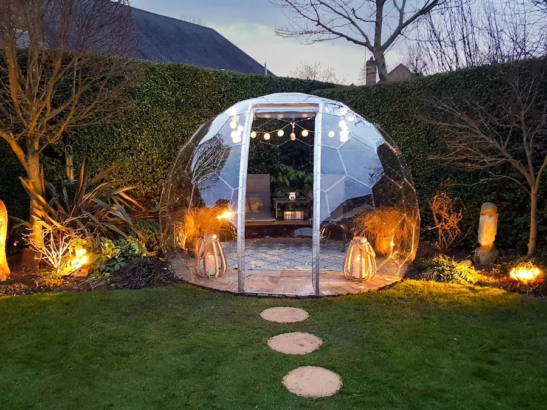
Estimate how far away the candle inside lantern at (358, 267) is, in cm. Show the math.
Edges: (357, 255), (357, 279)
Real size ~ 34.9 cm
Size in the image = 279 - 255 = 24 px
Focal length ~ 390 px
Depth = focal length * real size / size in the image = 390 * 34.9 / 24 = 567.1 cm
